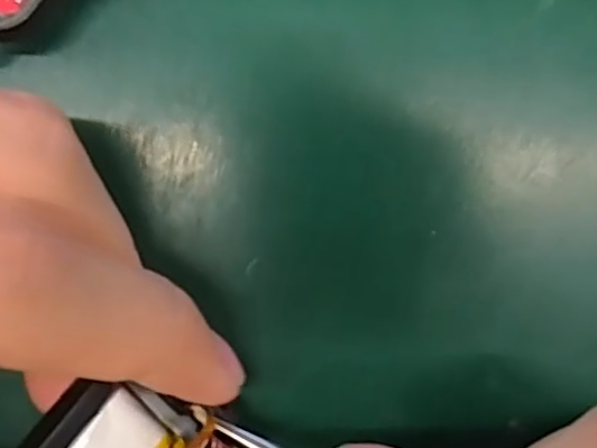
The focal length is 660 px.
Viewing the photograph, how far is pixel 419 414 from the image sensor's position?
12.7cm

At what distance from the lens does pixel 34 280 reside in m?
0.074

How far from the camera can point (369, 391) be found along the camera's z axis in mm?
129

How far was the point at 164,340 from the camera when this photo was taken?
0.092m

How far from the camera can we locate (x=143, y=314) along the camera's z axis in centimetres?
8.8

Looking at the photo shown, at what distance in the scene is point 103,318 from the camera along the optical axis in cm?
8.3

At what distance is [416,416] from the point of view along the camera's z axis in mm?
128

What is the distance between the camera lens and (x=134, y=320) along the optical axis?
0.286 feet
